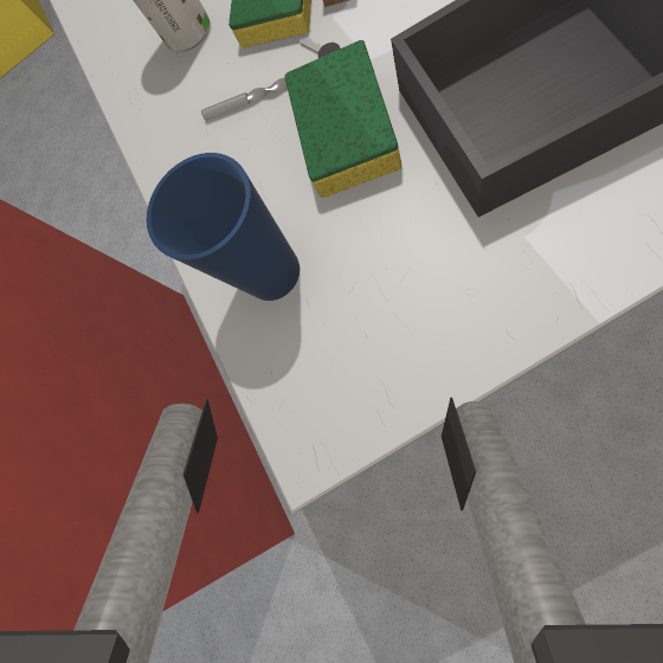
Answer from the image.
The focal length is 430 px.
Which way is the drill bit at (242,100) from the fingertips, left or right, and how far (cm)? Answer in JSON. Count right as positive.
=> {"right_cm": -7.8}
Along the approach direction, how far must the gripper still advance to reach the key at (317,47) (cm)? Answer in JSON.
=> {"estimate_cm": 37.8}
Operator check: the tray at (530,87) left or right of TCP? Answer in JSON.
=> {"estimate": "right"}
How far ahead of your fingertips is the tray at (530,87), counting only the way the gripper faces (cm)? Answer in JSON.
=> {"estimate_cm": 27.9}
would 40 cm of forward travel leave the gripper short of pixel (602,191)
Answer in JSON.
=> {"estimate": false}
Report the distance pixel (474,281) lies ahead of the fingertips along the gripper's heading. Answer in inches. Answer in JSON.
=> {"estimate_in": 6.9}
